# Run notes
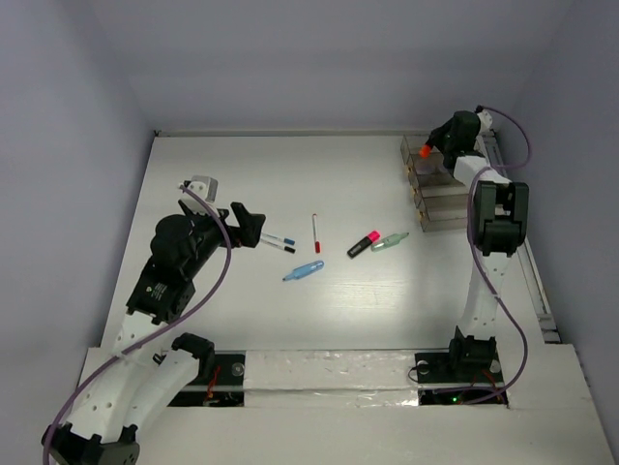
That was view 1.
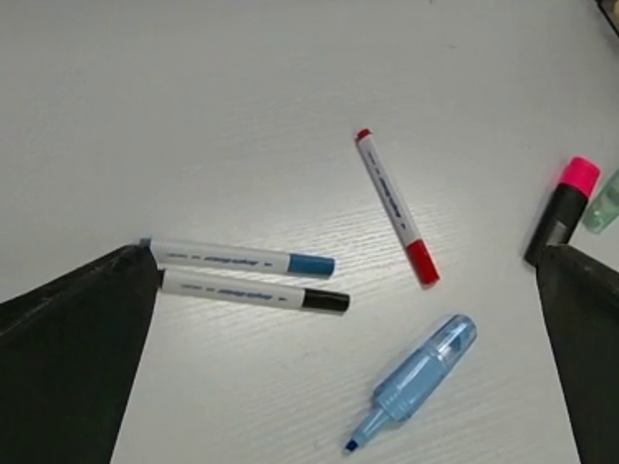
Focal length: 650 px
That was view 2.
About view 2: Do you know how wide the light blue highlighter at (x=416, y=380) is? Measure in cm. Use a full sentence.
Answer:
The physical width of the light blue highlighter at (x=416, y=380) comes out to 2.5 cm.
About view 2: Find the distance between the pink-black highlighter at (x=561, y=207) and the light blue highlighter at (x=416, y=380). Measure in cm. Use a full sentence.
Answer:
The pink-black highlighter at (x=561, y=207) and the light blue highlighter at (x=416, y=380) sit about 18.1 cm from each other.
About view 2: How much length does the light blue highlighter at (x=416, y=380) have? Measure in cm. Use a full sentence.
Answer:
Along its longest axis, the light blue highlighter at (x=416, y=380) measures 11.5 cm.
